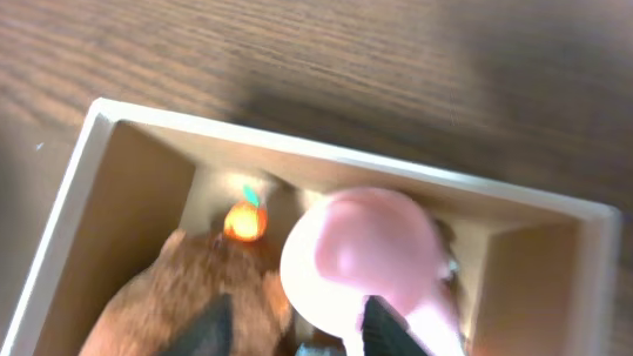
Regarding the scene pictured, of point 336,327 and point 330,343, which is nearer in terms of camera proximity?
point 336,327

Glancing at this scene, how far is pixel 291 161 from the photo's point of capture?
0.510 ft

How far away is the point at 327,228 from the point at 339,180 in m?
0.030

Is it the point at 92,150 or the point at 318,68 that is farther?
the point at 318,68

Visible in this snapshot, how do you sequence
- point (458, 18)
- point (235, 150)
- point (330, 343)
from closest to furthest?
point (235, 150), point (330, 343), point (458, 18)

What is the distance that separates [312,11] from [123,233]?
0.185 metres

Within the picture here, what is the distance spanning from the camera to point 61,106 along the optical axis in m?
0.261

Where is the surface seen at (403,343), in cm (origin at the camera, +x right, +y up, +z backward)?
(1.6, -3.0, -6.9)

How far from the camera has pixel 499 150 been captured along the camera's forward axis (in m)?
0.230

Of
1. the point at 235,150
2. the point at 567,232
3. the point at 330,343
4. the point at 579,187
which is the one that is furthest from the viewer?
the point at 579,187

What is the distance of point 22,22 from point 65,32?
39mm

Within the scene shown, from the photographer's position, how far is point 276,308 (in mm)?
166

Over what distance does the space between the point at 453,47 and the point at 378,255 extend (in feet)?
0.528

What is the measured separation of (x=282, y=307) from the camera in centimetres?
16.9

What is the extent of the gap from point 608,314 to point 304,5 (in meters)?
0.256

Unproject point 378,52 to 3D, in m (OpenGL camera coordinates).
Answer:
(0.040, 0.081, -0.249)

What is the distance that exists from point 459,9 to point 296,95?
0.118 m

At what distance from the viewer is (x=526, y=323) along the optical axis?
0.490ft

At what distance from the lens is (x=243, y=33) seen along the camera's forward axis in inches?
10.24

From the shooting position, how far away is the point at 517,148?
22.9cm

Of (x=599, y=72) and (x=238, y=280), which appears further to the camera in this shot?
(x=599, y=72)

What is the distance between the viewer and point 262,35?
0.848ft

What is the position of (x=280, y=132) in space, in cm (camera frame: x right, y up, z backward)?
(-2.3, 2.9, -24.3)
